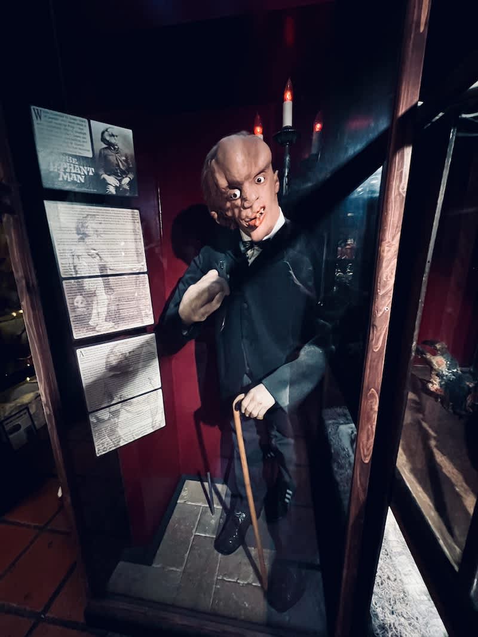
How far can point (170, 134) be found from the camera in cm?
149

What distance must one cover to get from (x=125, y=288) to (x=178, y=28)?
115 centimetres

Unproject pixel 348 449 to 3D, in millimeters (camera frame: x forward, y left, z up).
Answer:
(1578, -634, -756)

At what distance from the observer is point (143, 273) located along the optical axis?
147cm

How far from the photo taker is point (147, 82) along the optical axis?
133 centimetres

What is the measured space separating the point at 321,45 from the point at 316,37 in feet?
0.11

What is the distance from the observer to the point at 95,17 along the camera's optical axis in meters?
1.18

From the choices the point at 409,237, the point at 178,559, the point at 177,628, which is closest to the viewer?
the point at 409,237

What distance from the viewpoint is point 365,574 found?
3.76ft

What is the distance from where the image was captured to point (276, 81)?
1249 millimetres

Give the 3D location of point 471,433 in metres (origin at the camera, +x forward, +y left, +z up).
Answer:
(2.09, -1.78, -0.88)

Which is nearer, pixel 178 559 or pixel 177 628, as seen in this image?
pixel 177 628

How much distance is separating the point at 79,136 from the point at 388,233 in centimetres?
127

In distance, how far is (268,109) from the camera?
1.30m

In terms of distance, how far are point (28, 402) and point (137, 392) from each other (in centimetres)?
174

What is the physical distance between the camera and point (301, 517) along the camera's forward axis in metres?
1.97

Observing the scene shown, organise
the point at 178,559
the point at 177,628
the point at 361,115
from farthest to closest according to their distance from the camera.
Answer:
the point at 178,559 > the point at 177,628 > the point at 361,115

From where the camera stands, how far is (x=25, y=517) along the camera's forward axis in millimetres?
2199

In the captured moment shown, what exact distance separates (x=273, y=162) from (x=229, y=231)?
1.30ft

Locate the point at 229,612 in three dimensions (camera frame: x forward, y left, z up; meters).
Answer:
(1.57, 0.05, -1.69)

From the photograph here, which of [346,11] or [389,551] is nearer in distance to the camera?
[346,11]

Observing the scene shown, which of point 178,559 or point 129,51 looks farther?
point 178,559

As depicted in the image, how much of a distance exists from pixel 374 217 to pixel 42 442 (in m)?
3.46
